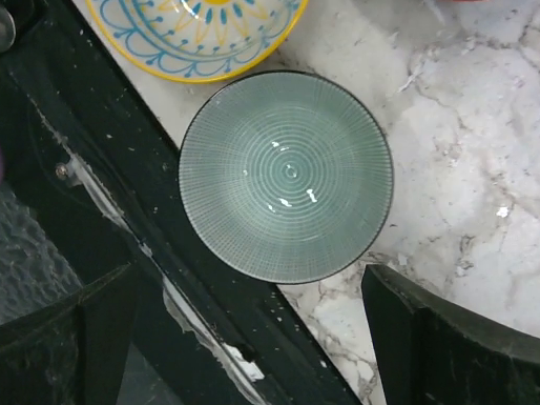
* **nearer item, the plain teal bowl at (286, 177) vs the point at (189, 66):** the point at (189, 66)
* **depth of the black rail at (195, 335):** 31.1 cm
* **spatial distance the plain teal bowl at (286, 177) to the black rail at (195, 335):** 14.3 cm
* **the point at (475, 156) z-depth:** 25.1 cm
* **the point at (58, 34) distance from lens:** 27.7 cm
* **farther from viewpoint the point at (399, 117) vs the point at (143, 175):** the point at (143, 175)
